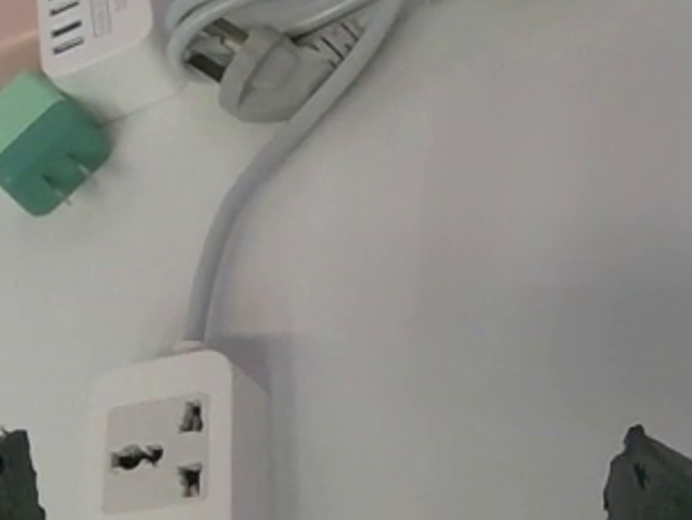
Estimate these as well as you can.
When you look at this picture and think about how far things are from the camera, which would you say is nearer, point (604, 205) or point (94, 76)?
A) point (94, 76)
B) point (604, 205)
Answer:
B
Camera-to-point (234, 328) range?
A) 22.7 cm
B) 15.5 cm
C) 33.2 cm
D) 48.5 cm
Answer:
C
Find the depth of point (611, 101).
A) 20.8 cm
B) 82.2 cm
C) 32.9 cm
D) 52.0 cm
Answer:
C
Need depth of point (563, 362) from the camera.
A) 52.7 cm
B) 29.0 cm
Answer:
B
